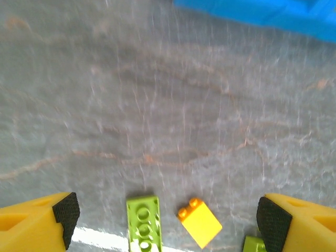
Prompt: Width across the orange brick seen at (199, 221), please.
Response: 43 mm

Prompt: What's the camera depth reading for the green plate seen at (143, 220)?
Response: 202 mm

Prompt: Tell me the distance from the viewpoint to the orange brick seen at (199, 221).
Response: 216 mm

